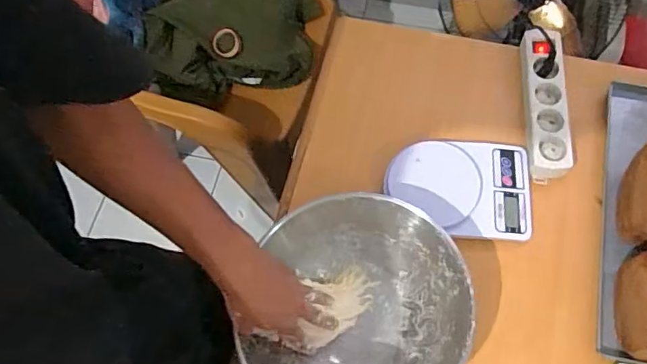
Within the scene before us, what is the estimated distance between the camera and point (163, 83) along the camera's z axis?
114.2 cm

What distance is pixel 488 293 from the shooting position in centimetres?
66.3

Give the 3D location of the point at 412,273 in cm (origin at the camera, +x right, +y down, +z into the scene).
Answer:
(11.7, 11.7, 66.0)

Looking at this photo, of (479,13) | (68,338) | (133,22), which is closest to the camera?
(68,338)

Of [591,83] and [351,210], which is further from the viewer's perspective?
[591,83]

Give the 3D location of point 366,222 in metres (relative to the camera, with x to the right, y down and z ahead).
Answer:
(0.056, 0.050, 0.642)

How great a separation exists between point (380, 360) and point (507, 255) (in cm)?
21.4

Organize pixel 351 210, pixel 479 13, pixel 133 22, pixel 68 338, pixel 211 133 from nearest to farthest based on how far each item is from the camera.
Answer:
1. pixel 68 338
2. pixel 351 210
3. pixel 211 133
4. pixel 133 22
5. pixel 479 13

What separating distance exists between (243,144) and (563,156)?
582 mm

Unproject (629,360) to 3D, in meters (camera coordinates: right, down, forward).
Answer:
(0.364, 0.214, 0.586)

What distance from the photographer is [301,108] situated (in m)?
1.16

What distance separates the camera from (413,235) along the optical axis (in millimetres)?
634

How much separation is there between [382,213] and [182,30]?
0.71 meters

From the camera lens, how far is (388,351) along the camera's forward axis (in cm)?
64.6

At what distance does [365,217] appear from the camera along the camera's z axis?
0.64 m

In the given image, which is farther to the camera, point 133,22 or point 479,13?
point 479,13

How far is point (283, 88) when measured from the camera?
45.55 inches

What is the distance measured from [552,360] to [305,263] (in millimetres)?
335

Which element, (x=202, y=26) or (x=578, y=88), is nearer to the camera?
(x=578, y=88)

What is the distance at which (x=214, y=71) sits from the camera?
3.754ft

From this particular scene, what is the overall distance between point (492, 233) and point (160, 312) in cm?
41.3

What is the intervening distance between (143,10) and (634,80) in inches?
36.66

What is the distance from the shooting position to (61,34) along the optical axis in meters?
1.08
